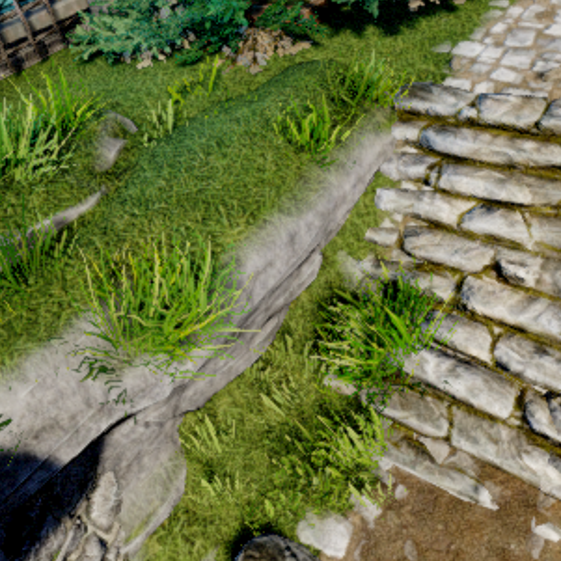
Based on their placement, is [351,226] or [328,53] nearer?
[351,226]

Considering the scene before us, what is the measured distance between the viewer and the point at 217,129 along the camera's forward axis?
5743 mm

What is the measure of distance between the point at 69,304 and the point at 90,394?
0.63 m

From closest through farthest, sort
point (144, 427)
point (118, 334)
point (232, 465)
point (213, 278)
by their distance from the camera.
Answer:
point (118, 334), point (213, 278), point (144, 427), point (232, 465)

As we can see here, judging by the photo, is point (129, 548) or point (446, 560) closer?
point (446, 560)

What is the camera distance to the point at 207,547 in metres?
5.61

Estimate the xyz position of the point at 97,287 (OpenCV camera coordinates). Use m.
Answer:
(-1.33, 0.01, 4.46)

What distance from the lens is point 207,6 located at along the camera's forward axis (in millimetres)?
6319

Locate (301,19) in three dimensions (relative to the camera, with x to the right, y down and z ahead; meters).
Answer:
(0.26, -3.35, 7.12)

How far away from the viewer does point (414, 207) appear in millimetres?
5804

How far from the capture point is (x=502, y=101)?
5754mm

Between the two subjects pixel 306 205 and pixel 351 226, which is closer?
pixel 306 205

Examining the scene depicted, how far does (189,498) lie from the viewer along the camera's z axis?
18.8 feet

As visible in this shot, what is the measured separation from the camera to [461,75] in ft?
20.4

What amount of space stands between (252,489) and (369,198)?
9.45ft

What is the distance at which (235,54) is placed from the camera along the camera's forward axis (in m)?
7.04

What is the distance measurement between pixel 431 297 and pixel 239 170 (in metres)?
1.99

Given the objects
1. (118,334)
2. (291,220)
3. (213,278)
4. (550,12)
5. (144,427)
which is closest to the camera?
(118,334)

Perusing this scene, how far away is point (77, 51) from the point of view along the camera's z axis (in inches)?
307

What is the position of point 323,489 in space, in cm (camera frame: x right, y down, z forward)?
(36, 166, 541)

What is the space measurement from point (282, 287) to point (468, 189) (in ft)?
6.70

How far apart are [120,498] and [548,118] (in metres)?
5.07

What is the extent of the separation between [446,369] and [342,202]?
170cm
